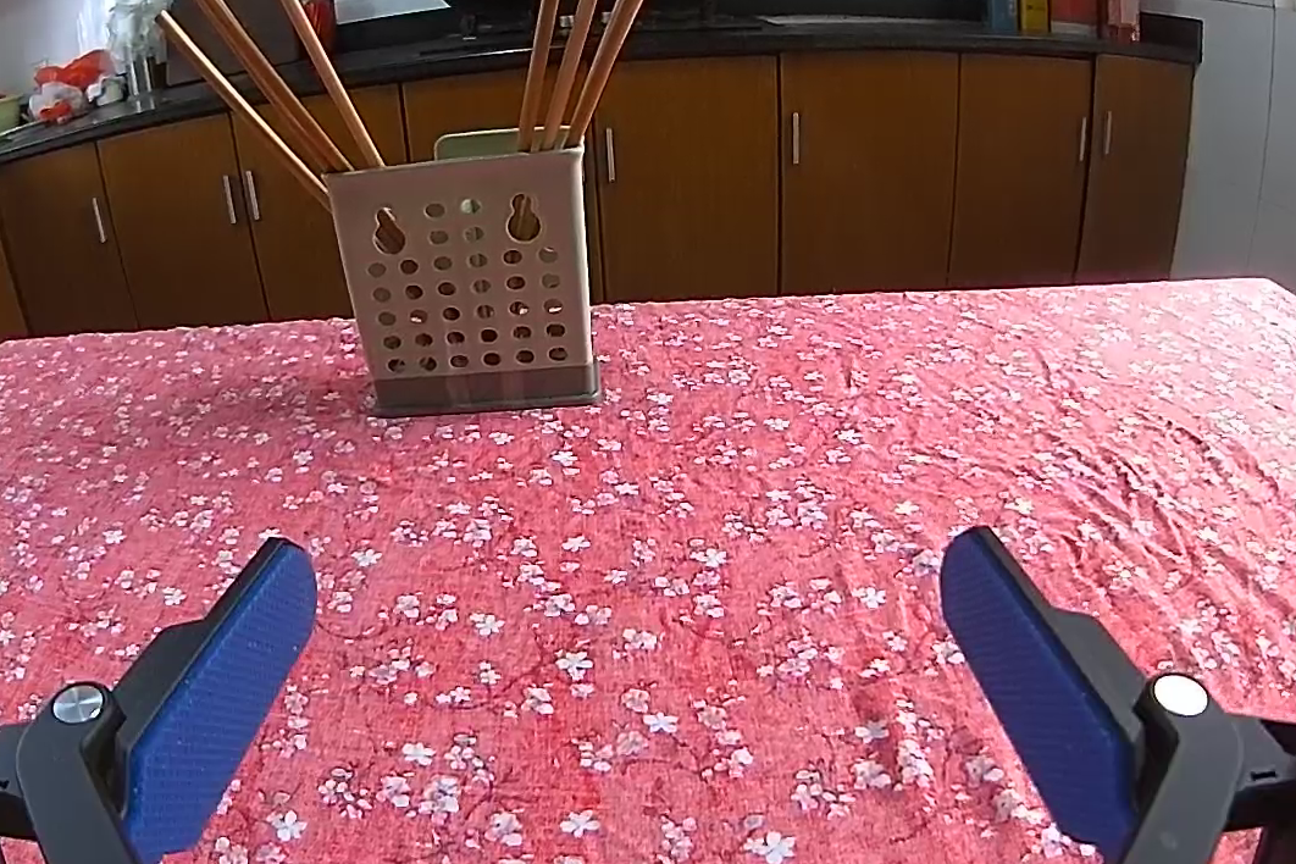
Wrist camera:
Operator: the perforated utensil holder, width
(a) 12.9 cm
(b) 26.4 cm
Robot: a
Operator: At what distance from the camera does the perforated utensil holder appear?
(a) 60.8 cm
(b) 38.4 cm
Robot: b
Operator: Which is further off, the chopstick near x=532, y=112 or the red flowered cloth?
(a) the red flowered cloth
(b) the chopstick
Robot: b
Operator: From the red flowered cloth near x=633, y=784, how far is the perforated utensil holder near x=464, y=261?
(a) 26.6 cm
(b) 41.8 cm
(c) 16.9 cm
Robot: a
